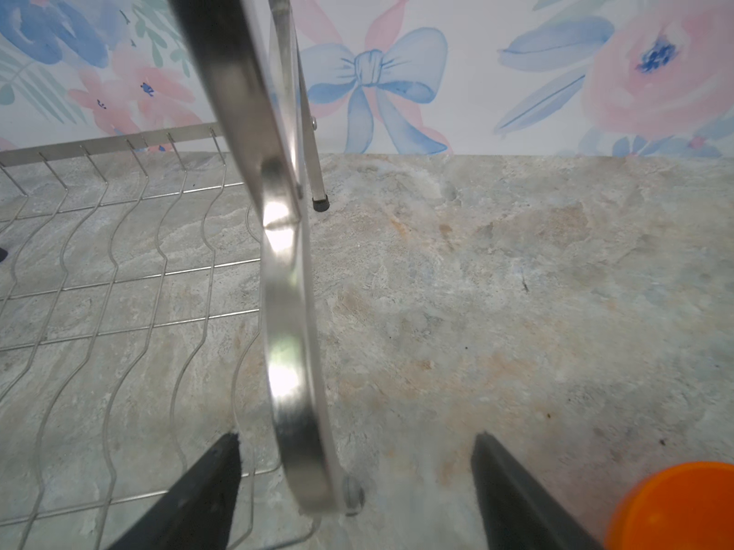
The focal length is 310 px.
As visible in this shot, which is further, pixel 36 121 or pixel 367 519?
pixel 36 121

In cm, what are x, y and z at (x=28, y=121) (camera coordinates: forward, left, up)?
(35.9, 40.6, 17.3)

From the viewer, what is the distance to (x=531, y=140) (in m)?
0.335

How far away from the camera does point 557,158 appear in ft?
1.114

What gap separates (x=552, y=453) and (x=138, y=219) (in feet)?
1.293

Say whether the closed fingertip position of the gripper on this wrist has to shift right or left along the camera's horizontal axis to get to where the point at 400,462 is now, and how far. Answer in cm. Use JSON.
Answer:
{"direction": "right", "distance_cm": 2.2}

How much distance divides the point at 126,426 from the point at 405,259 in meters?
0.234

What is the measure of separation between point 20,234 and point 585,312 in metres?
0.521

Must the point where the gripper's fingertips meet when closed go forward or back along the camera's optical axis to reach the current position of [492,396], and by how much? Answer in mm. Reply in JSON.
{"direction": "forward", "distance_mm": 116}

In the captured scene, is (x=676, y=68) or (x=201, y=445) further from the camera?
(x=676, y=68)

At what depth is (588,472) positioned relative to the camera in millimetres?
187

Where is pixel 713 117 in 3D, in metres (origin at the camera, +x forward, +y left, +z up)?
(0.303, -0.330, 0.141)

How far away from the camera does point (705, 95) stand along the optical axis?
29.1 centimetres

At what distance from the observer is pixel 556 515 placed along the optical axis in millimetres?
63

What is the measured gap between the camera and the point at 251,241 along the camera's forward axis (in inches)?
11.37

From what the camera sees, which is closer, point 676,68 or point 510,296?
point 510,296

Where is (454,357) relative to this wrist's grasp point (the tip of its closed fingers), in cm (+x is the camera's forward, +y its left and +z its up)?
(13.0, -6.5, -0.5)

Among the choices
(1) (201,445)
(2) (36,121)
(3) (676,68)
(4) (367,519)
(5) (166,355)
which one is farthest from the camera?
(2) (36,121)

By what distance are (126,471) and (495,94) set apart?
0.413 meters

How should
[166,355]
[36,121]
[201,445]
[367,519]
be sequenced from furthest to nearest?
[36,121], [166,355], [201,445], [367,519]

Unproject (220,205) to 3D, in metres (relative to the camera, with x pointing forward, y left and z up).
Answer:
(0.314, 0.151, 0.067)

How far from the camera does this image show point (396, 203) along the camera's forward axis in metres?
0.309

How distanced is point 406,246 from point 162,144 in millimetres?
315

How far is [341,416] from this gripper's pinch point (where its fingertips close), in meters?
0.119

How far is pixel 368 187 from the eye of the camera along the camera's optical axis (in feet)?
1.060

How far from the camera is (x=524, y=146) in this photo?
0.341 meters

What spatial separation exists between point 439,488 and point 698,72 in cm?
39.0
